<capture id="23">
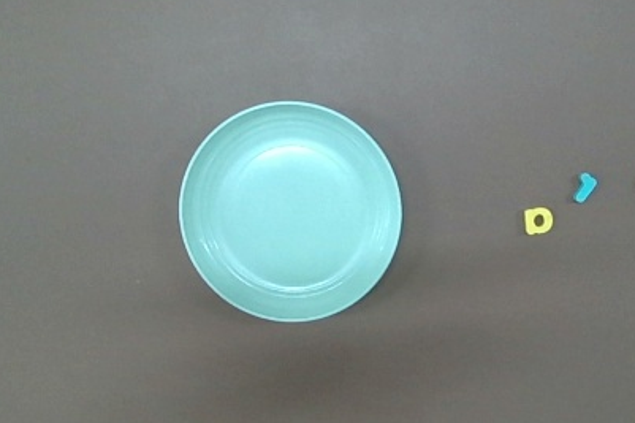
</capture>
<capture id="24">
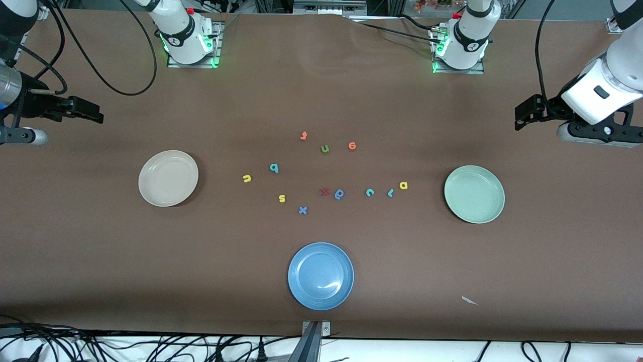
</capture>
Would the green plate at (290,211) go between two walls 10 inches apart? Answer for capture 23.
yes
